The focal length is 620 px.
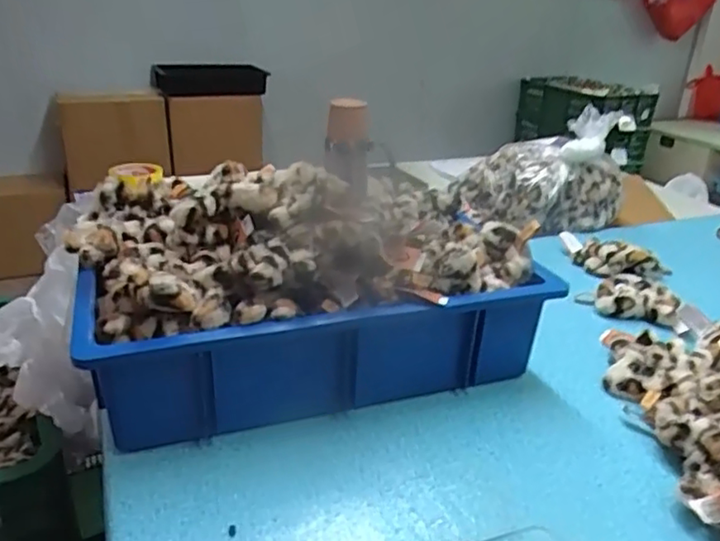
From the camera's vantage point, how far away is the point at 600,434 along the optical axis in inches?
22.65

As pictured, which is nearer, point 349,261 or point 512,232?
point 349,261

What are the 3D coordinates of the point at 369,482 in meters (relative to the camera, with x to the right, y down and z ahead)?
(0.008, 0.175, 0.505)

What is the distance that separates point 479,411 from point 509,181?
58.6 centimetres

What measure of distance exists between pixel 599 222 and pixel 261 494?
794 mm

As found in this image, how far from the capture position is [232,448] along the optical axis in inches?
21.18

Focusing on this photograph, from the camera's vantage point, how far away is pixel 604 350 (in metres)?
0.711

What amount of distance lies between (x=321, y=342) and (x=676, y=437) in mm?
316

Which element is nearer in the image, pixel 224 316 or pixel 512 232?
pixel 224 316

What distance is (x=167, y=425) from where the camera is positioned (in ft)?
1.697

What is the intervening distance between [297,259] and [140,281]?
13.2cm

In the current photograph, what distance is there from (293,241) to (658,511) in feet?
1.238

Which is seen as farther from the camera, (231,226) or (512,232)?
(512,232)

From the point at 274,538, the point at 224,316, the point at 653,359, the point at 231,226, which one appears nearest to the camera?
the point at 274,538

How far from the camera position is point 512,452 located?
54.7 cm

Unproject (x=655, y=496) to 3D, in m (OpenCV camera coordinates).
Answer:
(0.244, 0.186, 0.509)

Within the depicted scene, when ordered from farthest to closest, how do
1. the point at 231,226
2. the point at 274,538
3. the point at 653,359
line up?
the point at 653,359 → the point at 231,226 → the point at 274,538

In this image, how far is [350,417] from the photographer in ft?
1.900

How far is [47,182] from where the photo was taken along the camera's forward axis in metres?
2.294

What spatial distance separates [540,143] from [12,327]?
857 millimetres

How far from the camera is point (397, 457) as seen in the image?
53.1 centimetres

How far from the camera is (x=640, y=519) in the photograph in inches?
19.08

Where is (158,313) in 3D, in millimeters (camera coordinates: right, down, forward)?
(-169, 36, 512)
